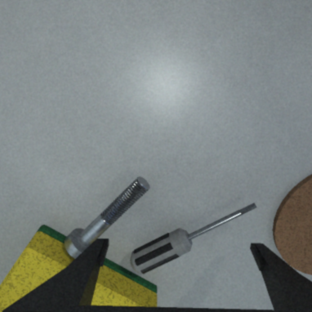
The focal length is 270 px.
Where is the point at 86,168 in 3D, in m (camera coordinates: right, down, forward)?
(-0.042, 0.007, 0.162)

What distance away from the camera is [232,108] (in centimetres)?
14.8

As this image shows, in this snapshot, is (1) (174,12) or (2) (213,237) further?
(2) (213,237)

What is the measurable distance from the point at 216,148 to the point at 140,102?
0.05 m

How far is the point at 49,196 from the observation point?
0.17 m

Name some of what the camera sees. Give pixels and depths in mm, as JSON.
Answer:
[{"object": "sponge", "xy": [54, 259], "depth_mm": 159}, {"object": "screwdriver", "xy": [174, 244], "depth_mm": 163}, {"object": "bolt", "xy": [105, 218], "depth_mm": 158}]

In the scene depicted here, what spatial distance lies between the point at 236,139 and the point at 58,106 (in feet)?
0.34

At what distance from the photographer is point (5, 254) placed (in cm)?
18.6

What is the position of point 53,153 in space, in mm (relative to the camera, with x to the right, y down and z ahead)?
(-60, -1, 159)

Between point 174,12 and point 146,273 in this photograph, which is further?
point 146,273

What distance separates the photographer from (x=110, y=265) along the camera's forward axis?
7.15 inches

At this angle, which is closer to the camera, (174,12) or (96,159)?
(174,12)

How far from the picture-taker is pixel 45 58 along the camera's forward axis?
14.0cm

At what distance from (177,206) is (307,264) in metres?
0.10

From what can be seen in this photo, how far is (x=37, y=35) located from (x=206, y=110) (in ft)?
0.31

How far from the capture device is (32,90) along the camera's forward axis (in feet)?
0.48

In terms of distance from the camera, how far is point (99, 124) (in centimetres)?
15.2

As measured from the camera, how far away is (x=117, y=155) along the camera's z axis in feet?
0.52
